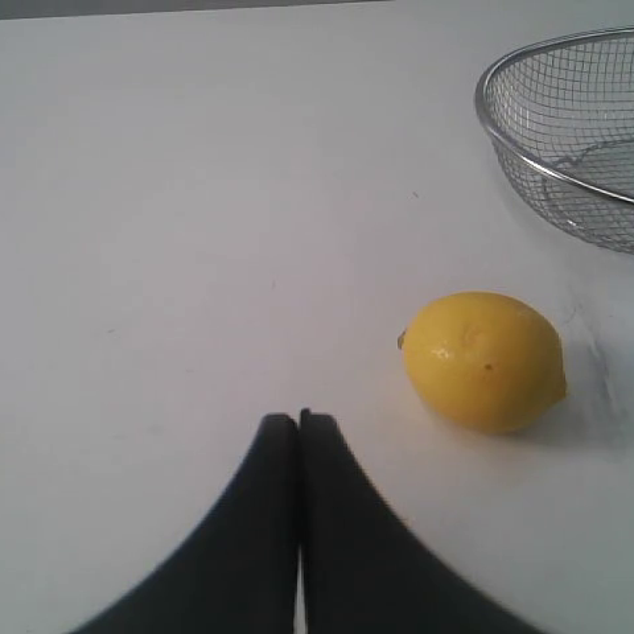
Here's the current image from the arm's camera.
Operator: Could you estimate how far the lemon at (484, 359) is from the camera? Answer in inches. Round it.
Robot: 9in from the camera.
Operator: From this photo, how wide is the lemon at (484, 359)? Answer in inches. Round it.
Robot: I'd estimate 2in.
